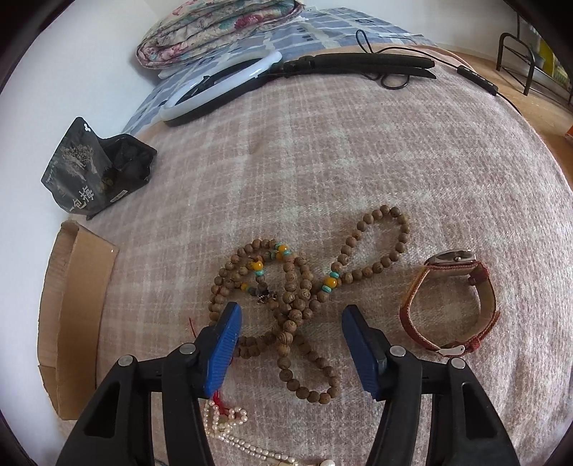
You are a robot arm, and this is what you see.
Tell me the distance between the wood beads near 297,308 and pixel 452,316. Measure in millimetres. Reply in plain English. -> Estimated: 92 millimeters.
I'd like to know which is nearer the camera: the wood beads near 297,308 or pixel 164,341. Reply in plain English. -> It looks like the wood beads near 297,308 is nearer.
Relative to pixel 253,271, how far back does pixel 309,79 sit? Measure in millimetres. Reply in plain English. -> My estimate is 85 millimeters.
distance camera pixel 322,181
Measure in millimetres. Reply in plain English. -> It's about 158 millimeters away.
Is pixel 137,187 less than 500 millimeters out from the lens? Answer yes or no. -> Yes.
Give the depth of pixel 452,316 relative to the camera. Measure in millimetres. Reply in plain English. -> It's 98 millimeters away.
